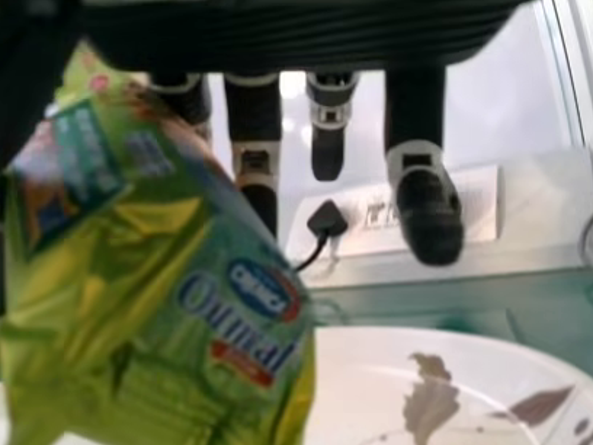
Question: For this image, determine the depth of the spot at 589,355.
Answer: 9.3 inches.

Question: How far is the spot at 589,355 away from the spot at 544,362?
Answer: About 3.1 inches, straight-line.

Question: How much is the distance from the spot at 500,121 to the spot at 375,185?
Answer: About 5.8 inches.

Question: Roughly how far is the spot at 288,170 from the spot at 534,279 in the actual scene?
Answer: Looks like 13.5 inches.

